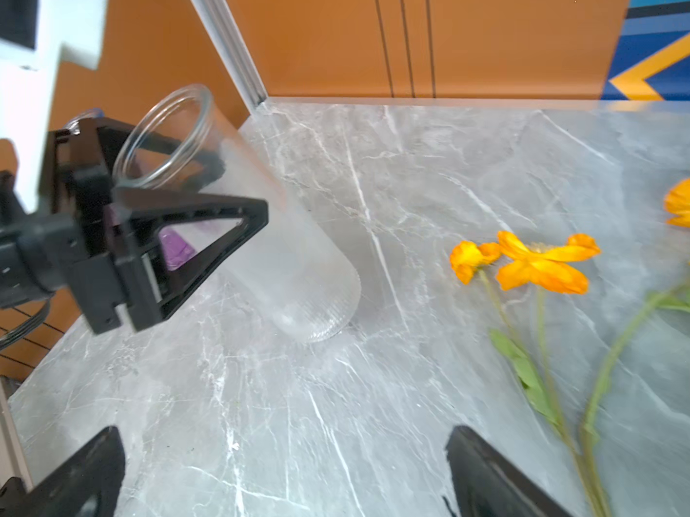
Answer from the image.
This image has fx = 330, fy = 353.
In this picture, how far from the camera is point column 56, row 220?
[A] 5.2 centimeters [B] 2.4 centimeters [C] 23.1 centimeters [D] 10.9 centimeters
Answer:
[D]
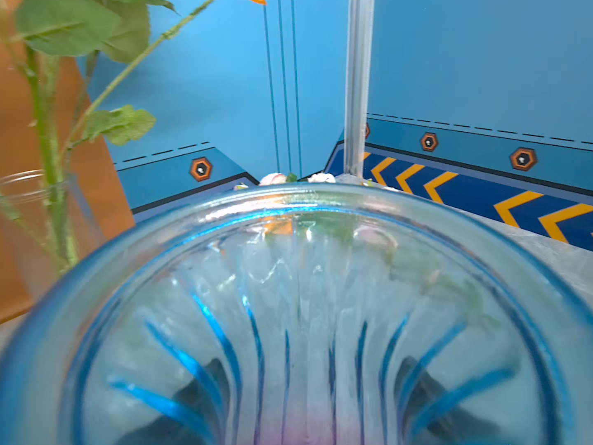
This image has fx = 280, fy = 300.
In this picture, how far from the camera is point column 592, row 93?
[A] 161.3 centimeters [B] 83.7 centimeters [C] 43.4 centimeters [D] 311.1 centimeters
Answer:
[C]
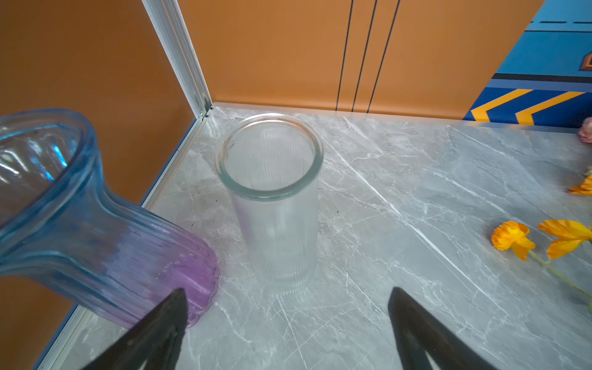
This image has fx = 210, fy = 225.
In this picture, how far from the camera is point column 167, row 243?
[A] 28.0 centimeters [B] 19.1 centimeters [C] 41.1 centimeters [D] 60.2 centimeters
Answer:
[B]
